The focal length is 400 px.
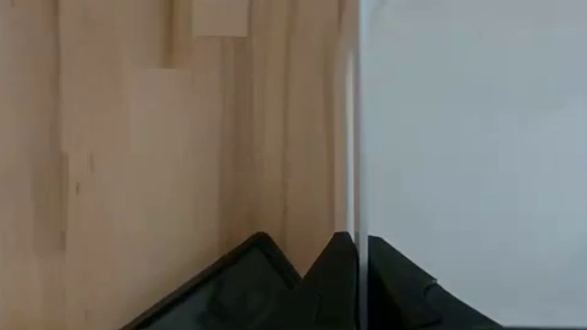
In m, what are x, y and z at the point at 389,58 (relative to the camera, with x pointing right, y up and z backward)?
(0.046, 0.051, -0.187)

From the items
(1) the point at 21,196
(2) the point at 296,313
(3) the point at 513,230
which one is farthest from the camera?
(1) the point at 21,196

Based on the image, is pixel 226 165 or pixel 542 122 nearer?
pixel 542 122

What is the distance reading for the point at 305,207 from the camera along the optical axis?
31.9cm

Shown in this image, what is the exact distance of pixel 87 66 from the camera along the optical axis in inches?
11.98

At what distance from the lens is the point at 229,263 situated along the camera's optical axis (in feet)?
1.012

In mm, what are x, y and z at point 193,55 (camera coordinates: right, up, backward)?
(-75, 83, -311)

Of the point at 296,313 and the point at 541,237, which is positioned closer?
the point at 296,313

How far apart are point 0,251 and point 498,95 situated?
13.55 inches

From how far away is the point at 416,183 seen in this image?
181mm

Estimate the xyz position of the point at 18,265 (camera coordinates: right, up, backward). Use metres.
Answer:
(-0.200, -0.074, -0.298)

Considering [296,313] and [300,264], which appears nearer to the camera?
[296,313]

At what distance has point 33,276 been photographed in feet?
0.981

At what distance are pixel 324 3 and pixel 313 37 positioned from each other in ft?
0.097

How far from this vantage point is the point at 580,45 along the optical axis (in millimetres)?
191

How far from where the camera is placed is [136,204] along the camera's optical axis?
1.005ft

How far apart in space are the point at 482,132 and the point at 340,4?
187 millimetres

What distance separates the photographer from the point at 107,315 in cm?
30.3

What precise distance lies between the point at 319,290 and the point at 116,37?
296 mm

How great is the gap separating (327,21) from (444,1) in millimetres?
145

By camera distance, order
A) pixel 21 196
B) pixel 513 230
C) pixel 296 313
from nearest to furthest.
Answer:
pixel 296 313 < pixel 513 230 < pixel 21 196

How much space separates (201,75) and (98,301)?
188mm

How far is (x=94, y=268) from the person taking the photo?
303 mm
